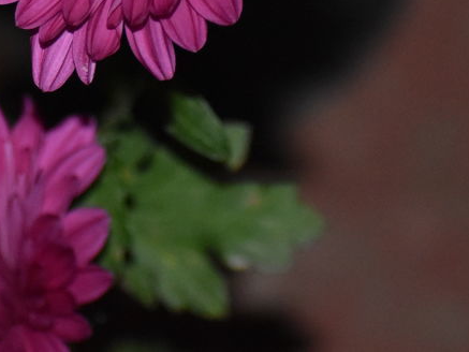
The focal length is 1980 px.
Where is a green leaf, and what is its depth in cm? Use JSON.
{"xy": [190, 220], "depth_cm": 44.6}
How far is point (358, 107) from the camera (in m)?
0.72
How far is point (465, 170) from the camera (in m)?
0.70
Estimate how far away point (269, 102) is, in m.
0.70
